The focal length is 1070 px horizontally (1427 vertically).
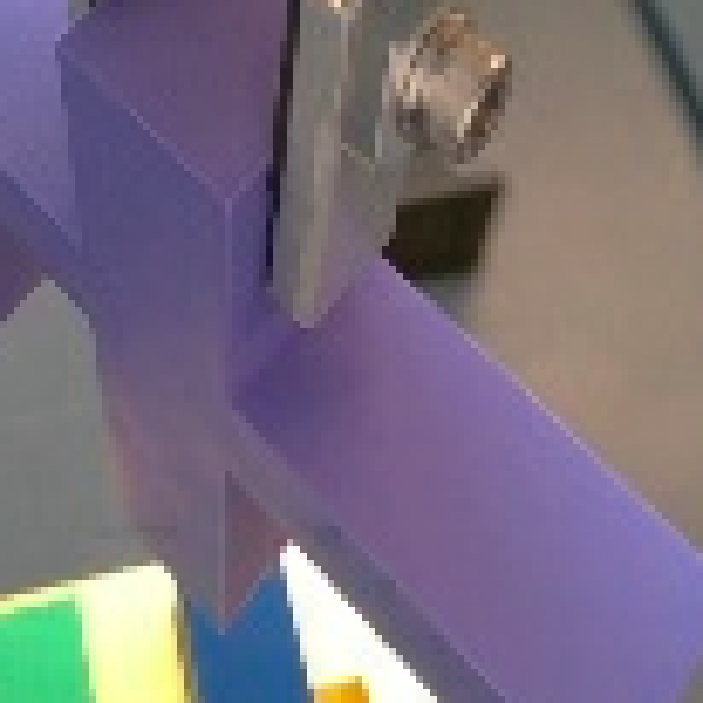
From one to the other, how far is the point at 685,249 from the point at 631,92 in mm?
84

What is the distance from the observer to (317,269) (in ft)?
0.457

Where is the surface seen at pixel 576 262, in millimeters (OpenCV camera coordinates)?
(109, -33, 563)

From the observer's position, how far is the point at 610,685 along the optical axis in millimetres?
151

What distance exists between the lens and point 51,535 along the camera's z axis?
448 mm

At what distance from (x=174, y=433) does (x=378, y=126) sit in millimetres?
76

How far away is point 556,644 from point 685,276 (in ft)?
1.453

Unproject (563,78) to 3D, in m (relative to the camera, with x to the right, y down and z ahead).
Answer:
(0.114, -0.113, 0.623)

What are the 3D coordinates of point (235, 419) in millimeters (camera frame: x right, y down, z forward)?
(-18, 8, 163)

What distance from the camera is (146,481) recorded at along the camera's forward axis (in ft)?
0.680

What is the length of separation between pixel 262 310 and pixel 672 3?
0.546 m

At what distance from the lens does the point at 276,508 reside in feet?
0.557

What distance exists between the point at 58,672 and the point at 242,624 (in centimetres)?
6.3

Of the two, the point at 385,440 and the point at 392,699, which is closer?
the point at 385,440

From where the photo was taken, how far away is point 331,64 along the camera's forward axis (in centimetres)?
11.9

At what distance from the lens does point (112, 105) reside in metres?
0.139

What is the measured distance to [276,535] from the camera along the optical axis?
22.1 centimetres

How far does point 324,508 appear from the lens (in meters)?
0.158
